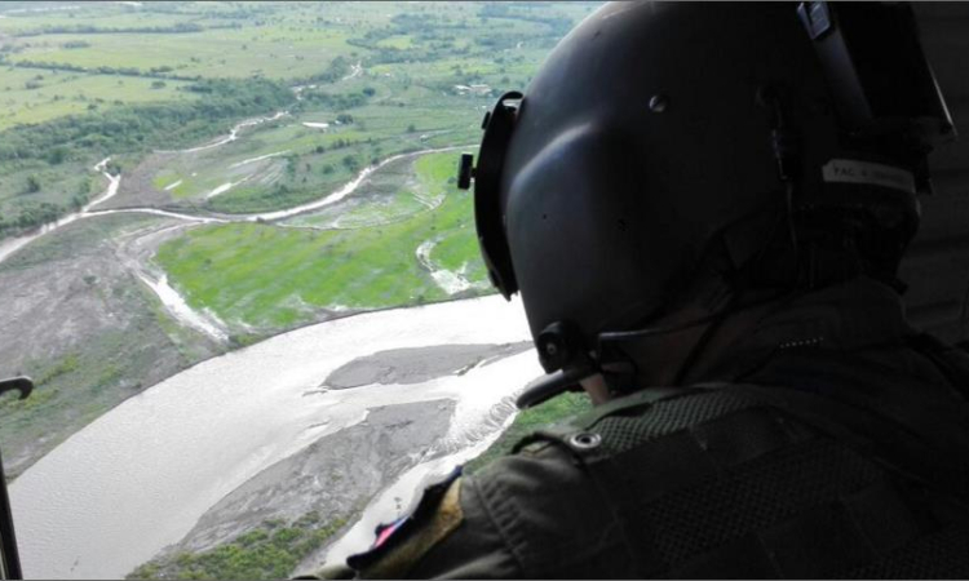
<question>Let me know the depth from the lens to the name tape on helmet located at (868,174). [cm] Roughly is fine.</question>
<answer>roughly 93 centimetres</answer>
